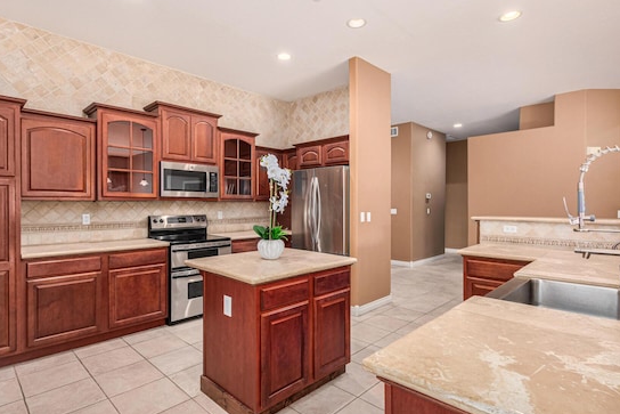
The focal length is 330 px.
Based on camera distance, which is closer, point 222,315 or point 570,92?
point 222,315

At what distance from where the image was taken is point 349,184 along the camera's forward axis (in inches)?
155

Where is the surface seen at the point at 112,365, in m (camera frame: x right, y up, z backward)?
(-1.60, -1.28, -2.62)

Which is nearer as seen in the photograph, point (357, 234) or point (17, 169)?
point (17, 169)

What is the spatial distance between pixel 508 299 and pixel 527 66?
3.76m

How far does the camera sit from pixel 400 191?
6907mm

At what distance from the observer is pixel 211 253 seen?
3.72 meters

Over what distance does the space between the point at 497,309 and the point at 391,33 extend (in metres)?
2.89

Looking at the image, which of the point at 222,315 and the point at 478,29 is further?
the point at 478,29

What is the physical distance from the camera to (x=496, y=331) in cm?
109

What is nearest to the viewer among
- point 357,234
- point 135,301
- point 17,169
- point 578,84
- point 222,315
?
point 222,315

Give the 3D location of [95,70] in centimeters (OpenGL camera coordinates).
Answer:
(-231, 147, -347)

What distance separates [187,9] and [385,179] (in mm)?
2840

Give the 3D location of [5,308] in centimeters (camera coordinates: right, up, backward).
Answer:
(-240, -80, -251)

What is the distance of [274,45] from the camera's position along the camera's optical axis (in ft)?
11.5

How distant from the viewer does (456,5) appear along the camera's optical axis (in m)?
2.83

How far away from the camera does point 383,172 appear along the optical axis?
4251mm

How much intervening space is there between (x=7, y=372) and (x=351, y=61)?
4302 millimetres

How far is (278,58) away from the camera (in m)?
3.83

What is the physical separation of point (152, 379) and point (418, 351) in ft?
7.45

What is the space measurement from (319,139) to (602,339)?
13.7ft

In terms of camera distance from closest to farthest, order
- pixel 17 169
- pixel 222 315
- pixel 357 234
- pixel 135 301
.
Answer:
1. pixel 222 315
2. pixel 17 169
3. pixel 135 301
4. pixel 357 234

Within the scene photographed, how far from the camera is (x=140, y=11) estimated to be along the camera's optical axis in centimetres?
286
